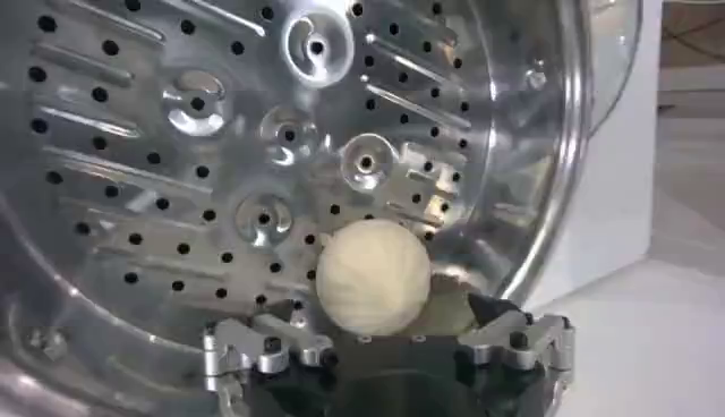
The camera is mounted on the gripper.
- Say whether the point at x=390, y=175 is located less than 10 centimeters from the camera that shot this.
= No
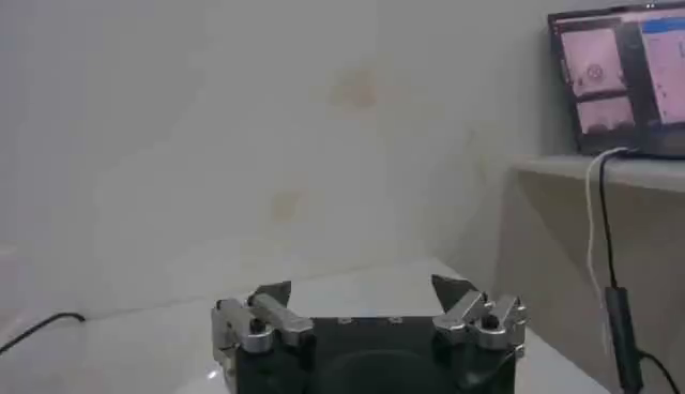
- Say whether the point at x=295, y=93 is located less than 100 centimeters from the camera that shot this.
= Yes
